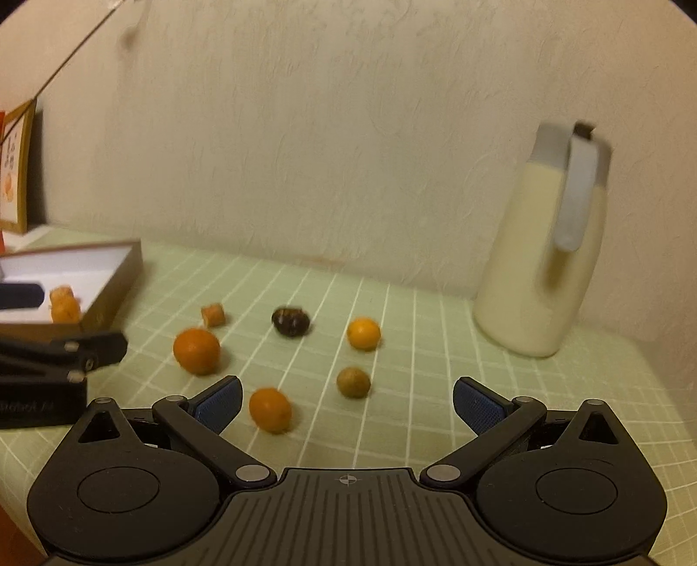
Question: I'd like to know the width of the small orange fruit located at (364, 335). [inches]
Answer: 1.3

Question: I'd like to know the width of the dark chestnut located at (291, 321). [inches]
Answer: 1.6

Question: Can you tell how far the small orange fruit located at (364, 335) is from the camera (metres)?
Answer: 0.316

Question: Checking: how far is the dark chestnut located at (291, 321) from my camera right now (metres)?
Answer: 0.325

